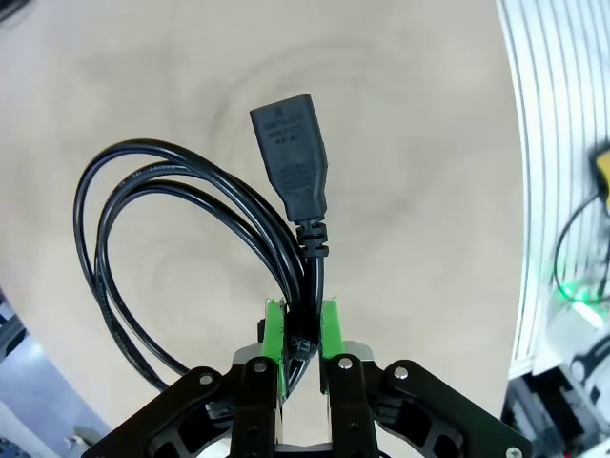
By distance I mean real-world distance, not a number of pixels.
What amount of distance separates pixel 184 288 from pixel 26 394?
277.6 cm

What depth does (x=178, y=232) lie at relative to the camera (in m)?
0.285

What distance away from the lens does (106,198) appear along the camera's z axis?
0.889ft

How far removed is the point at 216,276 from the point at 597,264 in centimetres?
64.9

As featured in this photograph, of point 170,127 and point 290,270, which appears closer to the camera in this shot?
point 290,270

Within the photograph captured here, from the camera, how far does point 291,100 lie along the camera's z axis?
0.118 meters

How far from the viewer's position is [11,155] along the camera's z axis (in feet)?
0.809

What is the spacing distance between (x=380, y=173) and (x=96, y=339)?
358mm

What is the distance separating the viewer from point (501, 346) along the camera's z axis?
0.353 m

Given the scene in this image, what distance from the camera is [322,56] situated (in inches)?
8.85

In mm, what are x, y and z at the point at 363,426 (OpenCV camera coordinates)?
(15, 48, 77)

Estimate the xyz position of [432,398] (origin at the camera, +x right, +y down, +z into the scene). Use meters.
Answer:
(0.037, 0.047, 0.087)

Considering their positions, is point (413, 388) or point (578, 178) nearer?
point (413, 388)

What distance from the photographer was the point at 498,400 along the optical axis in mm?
402

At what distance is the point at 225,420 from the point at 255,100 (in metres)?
0.212

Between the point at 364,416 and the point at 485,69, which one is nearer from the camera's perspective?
the point at 364,416

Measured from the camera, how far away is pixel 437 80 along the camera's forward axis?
23.1 centimetres
